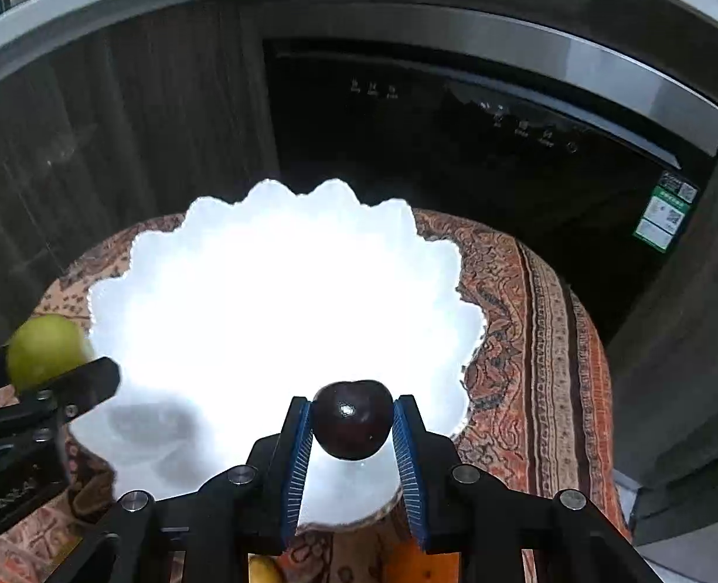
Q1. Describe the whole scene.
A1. A black gripper holds a dark, shiny round fruit over a white dish on a round surface covered with a patterned cloth. At the left, another black gripper is next to a green fruit, and parts of yellow and orange items show at the bottom. Behind the table are dark wood-look panels and a black built-in appliance.

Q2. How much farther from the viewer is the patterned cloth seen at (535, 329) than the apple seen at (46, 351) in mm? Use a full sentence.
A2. The patterned cloth seen at (535, 329) is farther from the camera than the apple seen at (46, 351) by 174 mm.

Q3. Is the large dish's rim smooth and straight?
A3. No, its rim is scalloped.

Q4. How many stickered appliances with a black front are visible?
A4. There is one black-fronted appliance with stickers on it.

